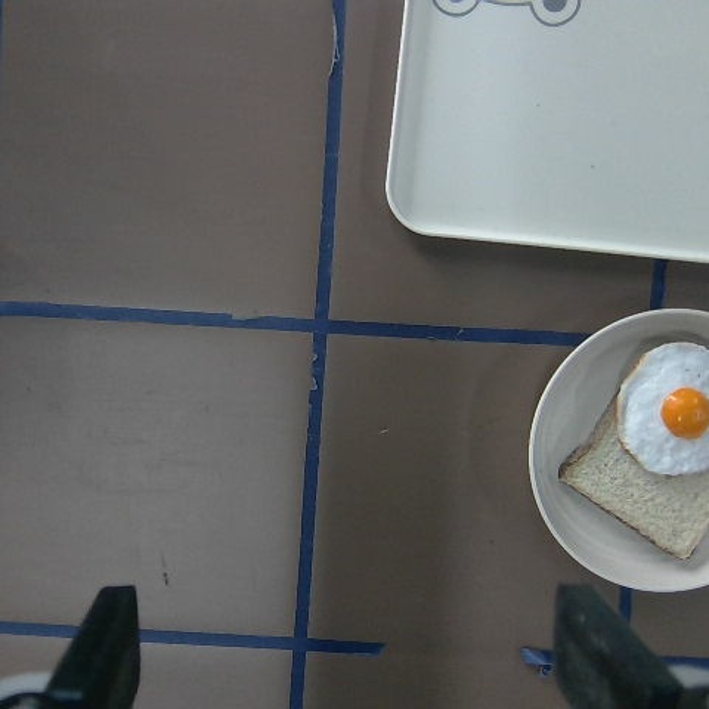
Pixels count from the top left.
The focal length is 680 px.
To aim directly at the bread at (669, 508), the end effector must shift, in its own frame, down.
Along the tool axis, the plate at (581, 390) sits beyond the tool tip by 0.34 m.
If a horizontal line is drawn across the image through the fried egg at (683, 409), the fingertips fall below it.
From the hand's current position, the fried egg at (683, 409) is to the right.
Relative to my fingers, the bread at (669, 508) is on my right.
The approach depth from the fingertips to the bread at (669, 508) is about 0.32 m.
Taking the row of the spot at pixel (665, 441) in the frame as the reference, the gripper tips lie below it.
